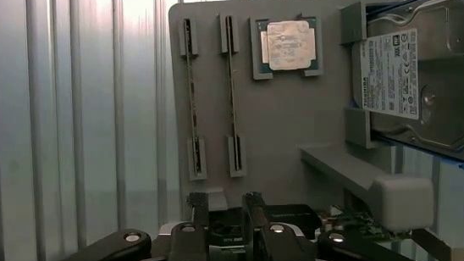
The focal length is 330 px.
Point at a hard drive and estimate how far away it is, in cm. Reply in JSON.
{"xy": [413, 64], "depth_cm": 22.4}
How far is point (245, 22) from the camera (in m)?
0.31
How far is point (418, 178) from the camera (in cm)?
18.9
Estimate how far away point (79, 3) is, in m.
0.31
